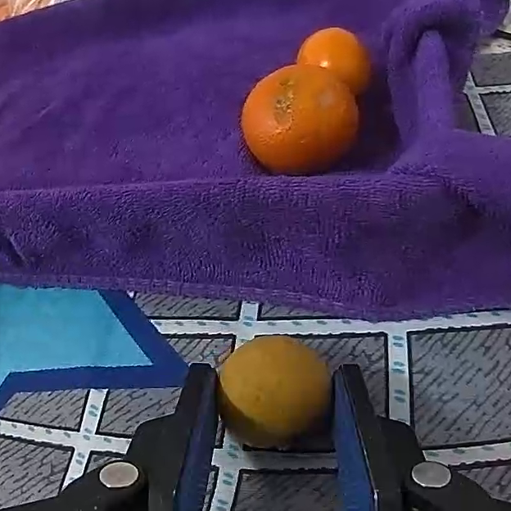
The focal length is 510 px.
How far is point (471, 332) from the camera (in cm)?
12.9
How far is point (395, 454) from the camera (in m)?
0.08
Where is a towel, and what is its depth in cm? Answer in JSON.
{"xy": [142, 161], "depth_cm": 20.1}
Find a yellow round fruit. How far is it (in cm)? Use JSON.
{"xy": [275, 382], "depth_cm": 10.7}
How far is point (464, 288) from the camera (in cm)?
13.0
